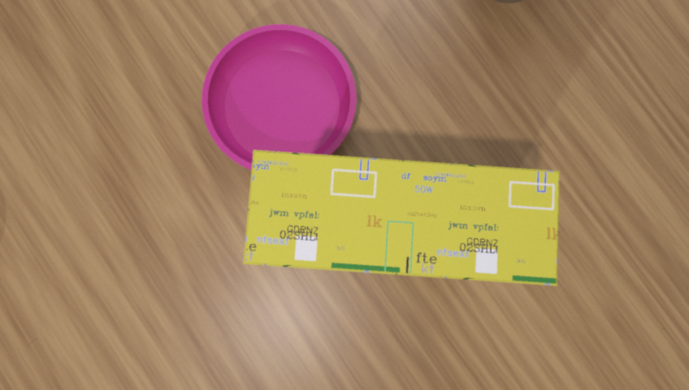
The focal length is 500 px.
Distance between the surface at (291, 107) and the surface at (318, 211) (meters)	0.168
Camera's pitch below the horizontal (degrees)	84
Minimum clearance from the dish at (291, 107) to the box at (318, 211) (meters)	0.011
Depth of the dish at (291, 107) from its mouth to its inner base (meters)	0.016
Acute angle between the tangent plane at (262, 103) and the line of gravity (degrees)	90
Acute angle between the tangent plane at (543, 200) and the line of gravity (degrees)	90
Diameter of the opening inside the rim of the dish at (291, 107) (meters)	0.091
